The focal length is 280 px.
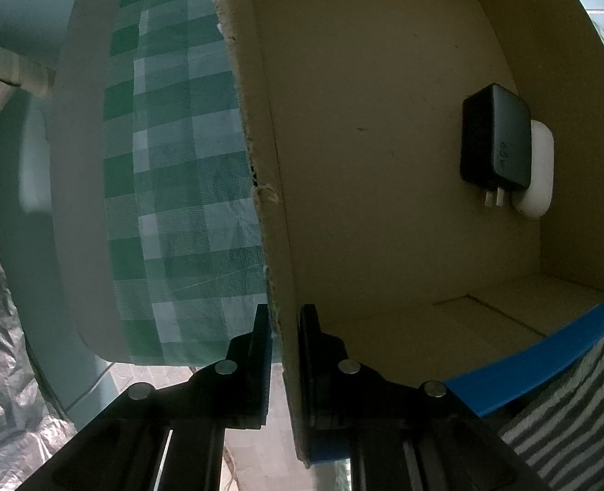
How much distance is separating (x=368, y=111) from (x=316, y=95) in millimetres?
35

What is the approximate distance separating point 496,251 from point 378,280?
10.0cm

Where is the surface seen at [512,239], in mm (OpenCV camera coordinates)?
(167, -4, 178)

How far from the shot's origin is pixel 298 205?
0.17m

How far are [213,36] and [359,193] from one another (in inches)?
5.89

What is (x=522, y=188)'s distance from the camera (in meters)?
0.14

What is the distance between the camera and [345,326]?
169 millimetres

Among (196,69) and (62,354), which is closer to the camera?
(196,69)

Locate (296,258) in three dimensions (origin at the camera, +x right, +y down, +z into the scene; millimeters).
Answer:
(-3, 8, 171)

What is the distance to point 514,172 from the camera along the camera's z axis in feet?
0.45

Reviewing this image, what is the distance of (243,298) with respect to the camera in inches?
6.88

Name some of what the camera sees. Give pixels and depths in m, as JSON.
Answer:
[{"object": "charger", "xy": [496, 138], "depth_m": 0.133}]

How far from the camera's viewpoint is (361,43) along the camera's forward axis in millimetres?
157

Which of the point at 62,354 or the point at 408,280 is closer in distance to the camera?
the point at 408,280

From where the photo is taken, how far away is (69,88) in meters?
0.15

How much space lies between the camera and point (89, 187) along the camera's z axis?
0.525 ft

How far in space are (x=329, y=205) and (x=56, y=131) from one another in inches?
8.91

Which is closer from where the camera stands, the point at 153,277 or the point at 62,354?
the point at 153,277
